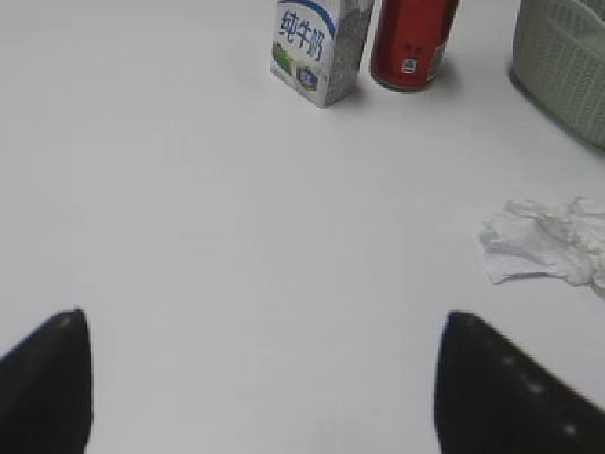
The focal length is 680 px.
- milk carton (x, y): (321, 21)
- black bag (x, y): Not found
